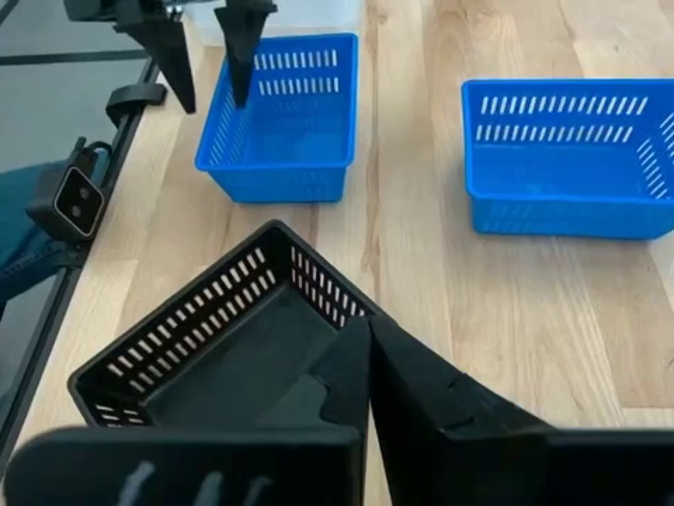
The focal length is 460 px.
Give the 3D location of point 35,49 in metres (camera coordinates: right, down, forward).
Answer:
(-1.367, -0.920, 2.000)

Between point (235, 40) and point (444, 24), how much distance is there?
242 millimetres

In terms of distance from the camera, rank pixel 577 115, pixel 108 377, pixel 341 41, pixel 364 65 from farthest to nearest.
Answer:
pixel 364 65, pixel 341 41, pixel 577 115, pixel 108 377

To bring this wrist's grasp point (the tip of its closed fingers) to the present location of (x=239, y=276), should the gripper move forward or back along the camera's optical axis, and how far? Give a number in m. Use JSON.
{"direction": "forward", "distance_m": 0.177}

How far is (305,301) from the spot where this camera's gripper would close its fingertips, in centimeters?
20.1

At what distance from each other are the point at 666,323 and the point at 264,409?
25.0cm

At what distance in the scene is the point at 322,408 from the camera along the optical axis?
6.2 cm

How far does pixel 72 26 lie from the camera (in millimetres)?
2077

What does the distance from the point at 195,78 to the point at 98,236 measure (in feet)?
0.639

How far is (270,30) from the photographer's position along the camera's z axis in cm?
45.5

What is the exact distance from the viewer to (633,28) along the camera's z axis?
0.434 m

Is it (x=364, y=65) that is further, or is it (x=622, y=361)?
(x=364, y=65)

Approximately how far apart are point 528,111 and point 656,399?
0.689ft

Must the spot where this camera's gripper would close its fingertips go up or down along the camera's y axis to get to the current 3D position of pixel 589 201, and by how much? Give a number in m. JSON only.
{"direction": "up", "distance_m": 0.049}

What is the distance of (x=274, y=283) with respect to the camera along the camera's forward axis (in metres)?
0.311

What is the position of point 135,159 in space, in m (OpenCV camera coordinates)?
(-0.180, -0.083, 0.399)

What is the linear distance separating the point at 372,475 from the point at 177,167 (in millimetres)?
287

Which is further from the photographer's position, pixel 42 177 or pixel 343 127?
pixel 343 127

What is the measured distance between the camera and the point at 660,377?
10.45 inches

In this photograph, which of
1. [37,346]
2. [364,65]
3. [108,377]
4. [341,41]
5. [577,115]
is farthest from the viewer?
[364,65]

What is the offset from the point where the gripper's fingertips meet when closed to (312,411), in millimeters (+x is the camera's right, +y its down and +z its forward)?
(-10, 2, -48)

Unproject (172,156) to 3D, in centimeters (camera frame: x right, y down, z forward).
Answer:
(-14.6, -8.5, 39.6)

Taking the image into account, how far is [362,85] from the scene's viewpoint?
425mm

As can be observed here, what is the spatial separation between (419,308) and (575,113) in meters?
0.191

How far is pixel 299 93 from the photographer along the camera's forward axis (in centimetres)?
41.4

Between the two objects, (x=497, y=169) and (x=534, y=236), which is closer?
(x=534, y=236)

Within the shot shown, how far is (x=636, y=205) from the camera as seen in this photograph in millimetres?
274
